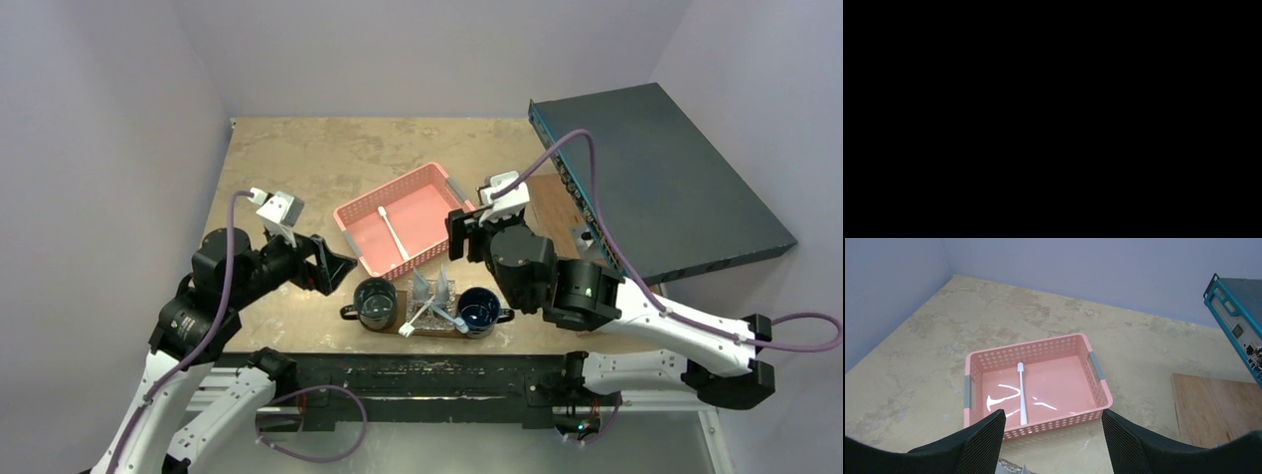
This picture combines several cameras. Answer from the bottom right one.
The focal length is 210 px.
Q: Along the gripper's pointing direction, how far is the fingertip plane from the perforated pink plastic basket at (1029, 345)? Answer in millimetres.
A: 334
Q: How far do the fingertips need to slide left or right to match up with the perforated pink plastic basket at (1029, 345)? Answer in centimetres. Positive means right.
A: -6.2
